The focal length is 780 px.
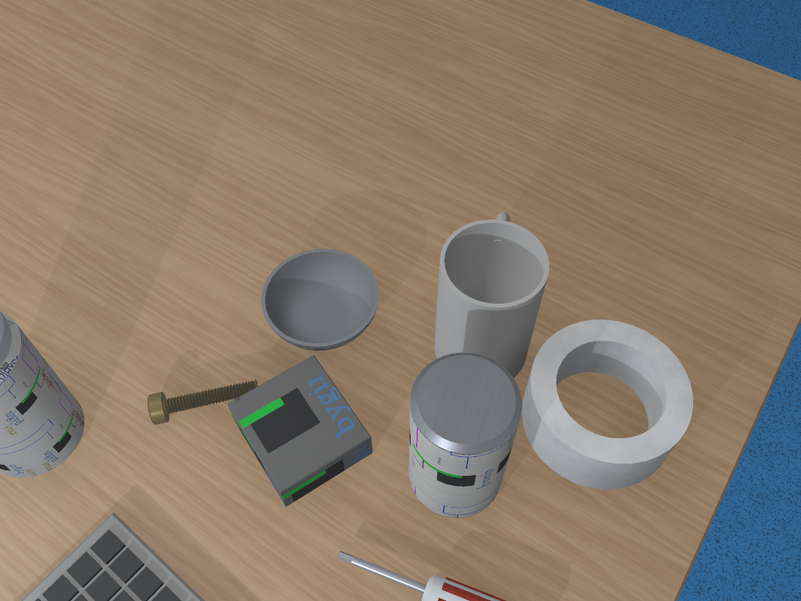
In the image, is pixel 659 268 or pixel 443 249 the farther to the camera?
pixel 659 268

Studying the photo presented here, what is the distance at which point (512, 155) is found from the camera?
728mm

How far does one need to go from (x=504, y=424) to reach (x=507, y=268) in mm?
162

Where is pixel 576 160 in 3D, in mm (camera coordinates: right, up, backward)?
(164, 130, -724)

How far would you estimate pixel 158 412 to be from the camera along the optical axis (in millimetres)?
562

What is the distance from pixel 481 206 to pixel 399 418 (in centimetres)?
21.8

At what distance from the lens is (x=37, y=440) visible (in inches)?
20.48

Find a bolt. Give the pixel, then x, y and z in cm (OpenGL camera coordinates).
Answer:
(192,401), at (-15.3, -7.4, -57.2)

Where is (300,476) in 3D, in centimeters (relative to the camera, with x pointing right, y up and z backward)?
(-6.7, -11.9, -52.4)

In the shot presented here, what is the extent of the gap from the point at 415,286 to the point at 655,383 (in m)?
0.204

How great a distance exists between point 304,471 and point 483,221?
0.689 ft

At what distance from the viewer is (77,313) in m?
0.633

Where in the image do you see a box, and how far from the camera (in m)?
(300,430), 0.543 m

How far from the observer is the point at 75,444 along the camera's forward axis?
1.836ft

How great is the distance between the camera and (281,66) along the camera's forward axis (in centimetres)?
79.9

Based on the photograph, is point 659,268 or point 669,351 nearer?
point 669,351

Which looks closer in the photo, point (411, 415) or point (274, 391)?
point (411, 415)

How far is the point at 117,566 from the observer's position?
0.505m

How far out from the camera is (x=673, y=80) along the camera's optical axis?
30.87 inches
